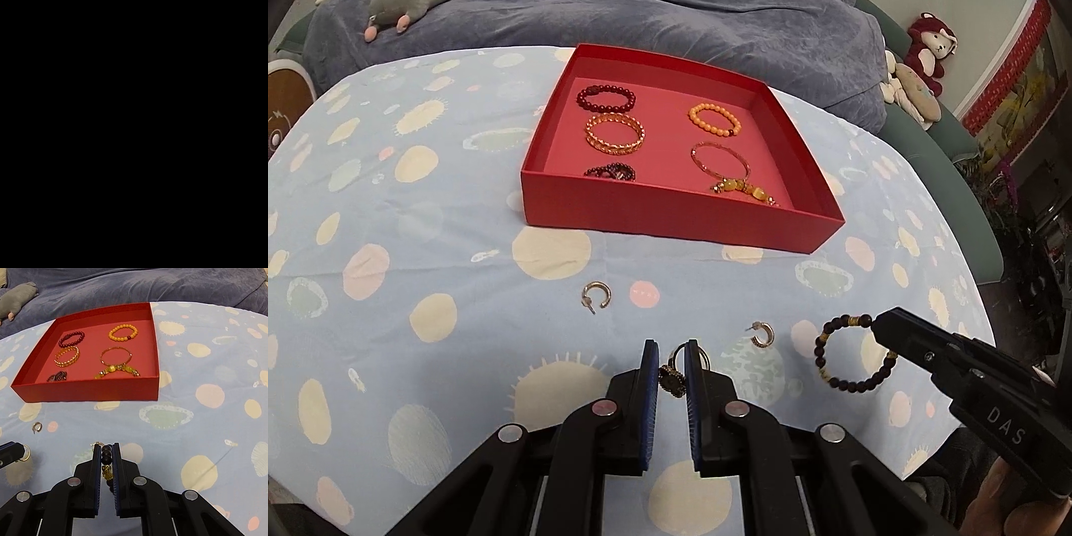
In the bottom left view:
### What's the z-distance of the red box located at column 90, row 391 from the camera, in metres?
0.22 m

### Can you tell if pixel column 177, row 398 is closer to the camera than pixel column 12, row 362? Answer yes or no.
Yes

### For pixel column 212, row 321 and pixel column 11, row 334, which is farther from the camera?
Pixel column 11, row 334

